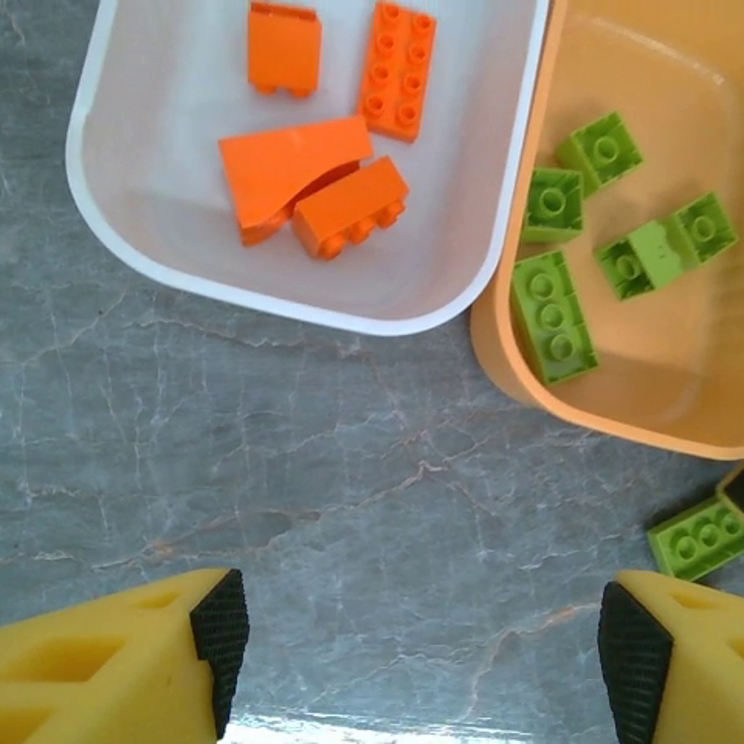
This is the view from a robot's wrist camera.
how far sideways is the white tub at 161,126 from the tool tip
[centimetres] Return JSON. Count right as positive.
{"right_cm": -11.8}
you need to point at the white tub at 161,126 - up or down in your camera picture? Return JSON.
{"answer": "up"}
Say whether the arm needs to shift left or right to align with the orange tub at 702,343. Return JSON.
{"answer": "right"}
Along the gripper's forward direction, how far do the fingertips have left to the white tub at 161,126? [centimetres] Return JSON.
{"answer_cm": 22.0}
